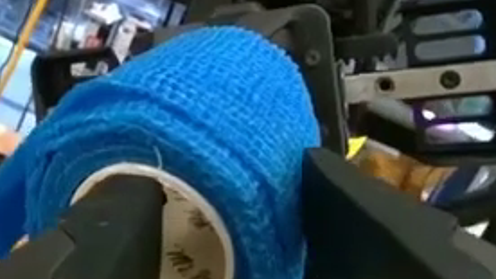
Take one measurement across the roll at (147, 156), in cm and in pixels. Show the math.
True size ≈ 4.9 cm
Edge pixels: (56, 110), (303, 235)
Apparent size = √((303 − 56)² + (235 − 110)²) = 277 px
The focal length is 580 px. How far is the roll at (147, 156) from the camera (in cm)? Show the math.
Distance = focal length × true size / apparent size = 580 × 4.9 / 277 = 10.3 cm
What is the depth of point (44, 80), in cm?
25.4
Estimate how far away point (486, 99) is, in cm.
19.2
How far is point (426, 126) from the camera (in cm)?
20.5
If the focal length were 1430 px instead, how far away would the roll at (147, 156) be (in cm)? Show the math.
Distance = focal length × true size / apparent size = 1430 × 4.9 / 277 = 25.3 cm
